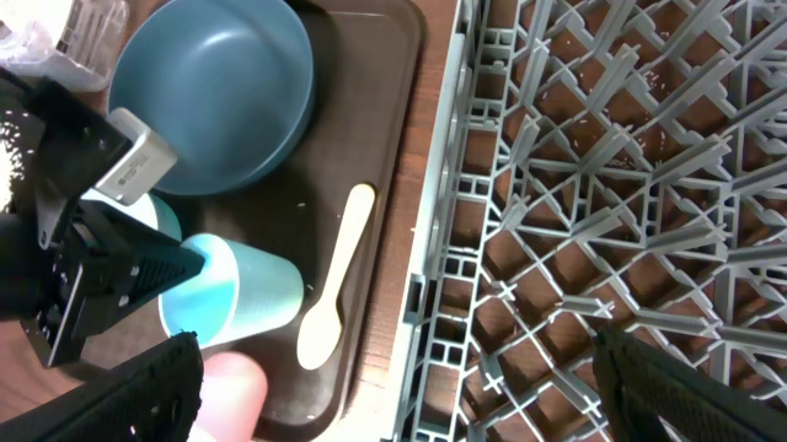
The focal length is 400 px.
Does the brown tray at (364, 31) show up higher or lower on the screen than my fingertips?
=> higher
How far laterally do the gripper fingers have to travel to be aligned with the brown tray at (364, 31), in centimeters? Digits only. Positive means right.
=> -2.7
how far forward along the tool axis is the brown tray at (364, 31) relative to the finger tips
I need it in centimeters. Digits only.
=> 35.4
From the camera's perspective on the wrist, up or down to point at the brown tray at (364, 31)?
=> up
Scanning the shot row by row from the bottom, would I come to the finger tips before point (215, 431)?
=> no
